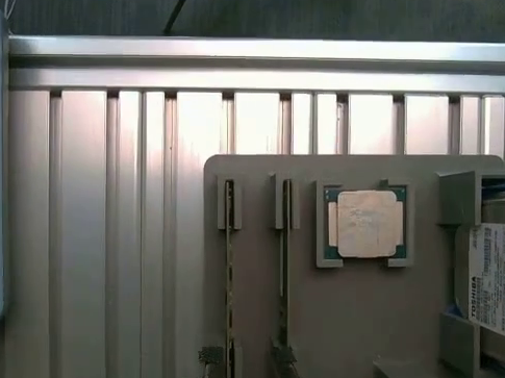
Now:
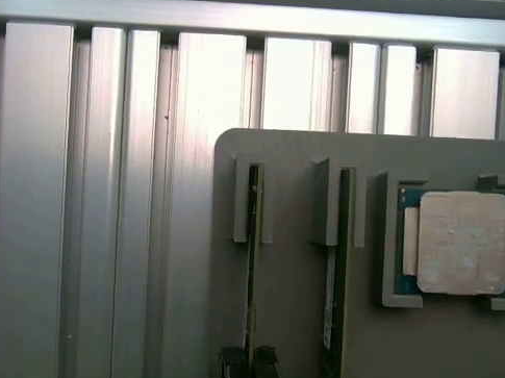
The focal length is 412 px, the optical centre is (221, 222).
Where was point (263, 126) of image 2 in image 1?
[236, 151]
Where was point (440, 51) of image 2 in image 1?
[352, 96]
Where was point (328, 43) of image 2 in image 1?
[277, 94]
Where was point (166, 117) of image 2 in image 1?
[170, 148]
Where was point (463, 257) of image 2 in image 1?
[367, 232]
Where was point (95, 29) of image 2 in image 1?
[120, 92]
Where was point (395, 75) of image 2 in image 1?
[322, 113]
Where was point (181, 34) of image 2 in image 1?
[178, 93]
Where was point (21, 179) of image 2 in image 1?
[76, 194]
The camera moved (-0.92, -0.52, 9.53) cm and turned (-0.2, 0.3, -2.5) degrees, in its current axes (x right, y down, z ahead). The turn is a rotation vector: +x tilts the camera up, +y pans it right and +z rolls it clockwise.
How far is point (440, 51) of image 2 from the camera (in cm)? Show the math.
In image 1: (352, 96)
Lens distortion: small
Without the rotation = (352, 96) rotated by (0.2, -0.3, 2.5) degrees = (355, 100)
Shift in x = 355 - 440 = -85 px
Pixels from centre = 355 - 221 = 134 px
Depth = (focal length * move right - pixels from centre * move ahead) / shift = (412 * (-0.92) - 134 * 9.53) / (-85) = (-379.04 - 1277.02) / (-85) = -1656.06 / (-85) = 19.5 cm
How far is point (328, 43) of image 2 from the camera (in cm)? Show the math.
In image 1: (277, 94)
Lens distortion: small
Without the rotation = (277, 94) rotated by (0.2, -0.3, 2.5) degrees = (280, 95)
Shift in y = 95 - 43 = 52 px
Pixels from centre = 95 - 222 = -127 px
Depth = (focal length * move down - pixels from centre * move ahead) / shift = (412 * (-0.52) - (-127) * 9.53) / 52 = (-214.24 - (-1210.31)) / 52 = 996.07 / 52 = 19.2 cm
